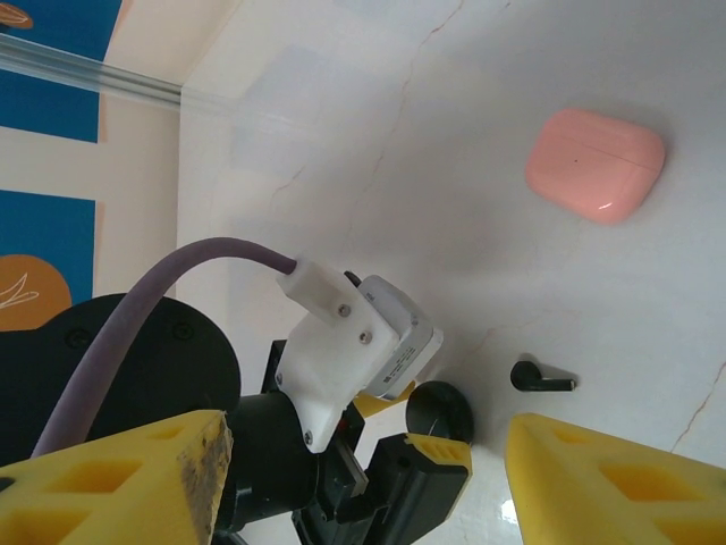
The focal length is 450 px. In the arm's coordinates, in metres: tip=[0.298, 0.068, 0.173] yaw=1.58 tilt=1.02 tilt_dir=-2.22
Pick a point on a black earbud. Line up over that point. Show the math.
Black earbud: at (539, 377)
Spot straight below the gripper: (661, 371)
Offset right in the picture ≈ -0.056 m
Offset up in the picture ≈ -0.008 m
Picture right, in the arm's axes = (cos(yaw), sin(yaw)) = (cos(1.58), sin(1.58)) = (-0.009, 1.000)
Picture up, in the arm's axes = (-sin(yaw), cos(yaw)) = (-1.000, -0.009)
Move = offset right * picture right + offset up * picture up = -0.056 * (-0.009, 1.000) + (-0.008) * (-1.000, -0.009) = (0.009, -0.056) m
New position = tip + move = (0.298, 0.068) + (0.009, -0.056) = (0.307, 0.012) m
Distance to move = sqrt(0.009^2 + (-0.056)^2) = 0.057 m
Lined up already (within 0.02 m)? 0.057 >= 0.02, so no
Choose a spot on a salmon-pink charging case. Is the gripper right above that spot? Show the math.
Salmon-pink charging case: at (596, 162)
Spot straight below the gripper: (661, 371)
Offset right in the picture ≈ -0.015 m
Offset up in the picture ≈ 0.092 m
Picture right, in the arm's axes = (cos(yaw), sin(yaw)) = (cos(1.58), sin(1.58)) = (-0.009, 1.000)
Picture up, in the arm's axes = (-sin(yaw), cos(yaw)) = (-1.000, -0.009)
Move = offset right * picture right + offset up * picture up = -0.015 * (-0.009, 1.000) + 0.092 * (-1.000, -0.009) = (-0.092, -0.016) m
New position = tip + move = (0.298, 0.068) + (-0.092, -0.016) = (0.206, 0.052) m
Distance to move = sqrt((-0.092)^2 + (-0.016)^2) = 0.093 m
Lined up (within 0.02 m)? 0.093 >= 0.02, so no
